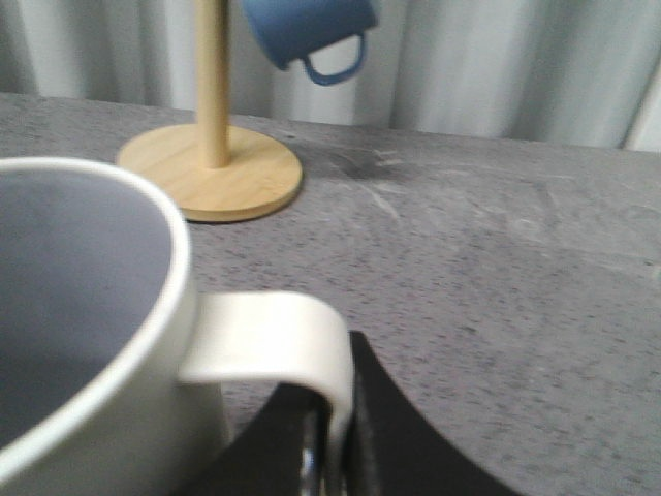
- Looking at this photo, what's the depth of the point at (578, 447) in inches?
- Depth: 8.5 inches.
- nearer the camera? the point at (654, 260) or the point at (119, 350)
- That would be the point at (119, 350).
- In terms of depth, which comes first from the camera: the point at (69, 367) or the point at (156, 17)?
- The point at (69, 367) is closest.
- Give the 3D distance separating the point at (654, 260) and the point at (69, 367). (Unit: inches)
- It's about 14.1 inches.
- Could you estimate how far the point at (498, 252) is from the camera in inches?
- Approximately 13.1 inches.
